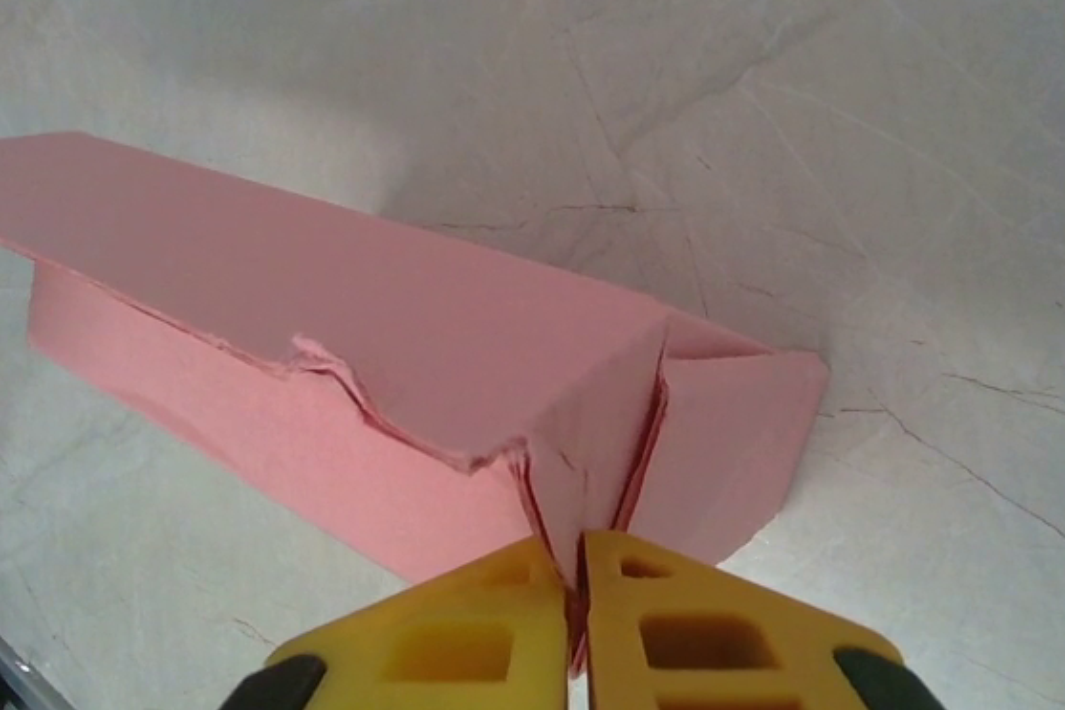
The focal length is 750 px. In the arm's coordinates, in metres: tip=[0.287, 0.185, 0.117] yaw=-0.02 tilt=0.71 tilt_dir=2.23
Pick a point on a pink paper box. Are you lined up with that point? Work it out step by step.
Pink paper box: pixel (444, 399)
Where the gripper would land, going straight down: (700, 505)
Gap right in the image ≈ -0.008 m
Gap up in the image ≈ 0.023 m
Image right, in the arm's axes = (cos(yaw), sin(yaw)) = (cos(-0.02), sin(-0.02)) = (1.000, -0.020)
Image up, in the arm's axes = (-sin(yaw), cos(yaw)) = (0.020, 1.000)
Move = gap right · image right + gap up · image up = -0.008 · (1.000, -0.020) + 0.023 · (0.020, 1.000) = (-0.008, 0.023) m
Target = tip + move = (0.287, 0.185) + (-0.008, 0.023) = (0.279, 0.208) m
Distance to move = √((-0.008)² + 0.023²) = 0.024 m
Lined up (within 0.02 m)? 0.024 ≥ 0.02, so no
